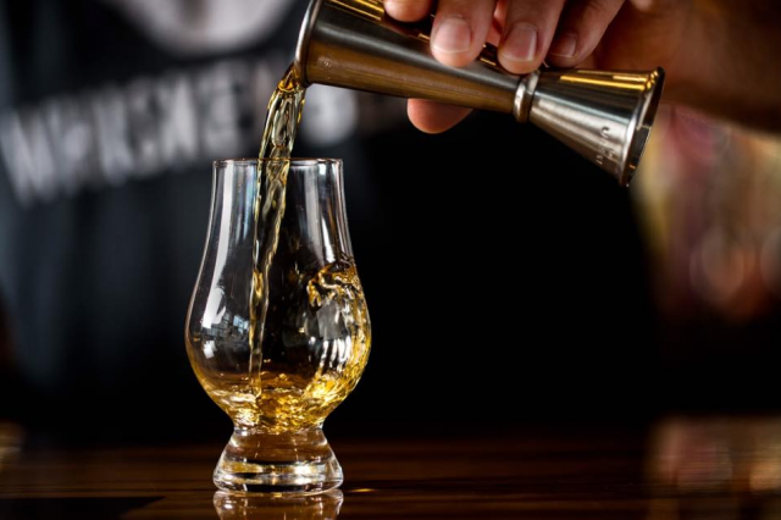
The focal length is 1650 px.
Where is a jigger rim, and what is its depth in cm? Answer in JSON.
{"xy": [642, 126], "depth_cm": 56.4}
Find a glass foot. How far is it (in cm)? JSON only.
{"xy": [277, 463], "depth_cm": 57.3}
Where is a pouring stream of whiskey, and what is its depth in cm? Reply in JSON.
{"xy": [271, 204], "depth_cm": 57.3}
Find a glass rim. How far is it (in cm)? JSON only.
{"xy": [276, 160], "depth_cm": 57.0}
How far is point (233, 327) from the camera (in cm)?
56.5
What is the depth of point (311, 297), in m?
0.567
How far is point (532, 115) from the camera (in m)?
0.577
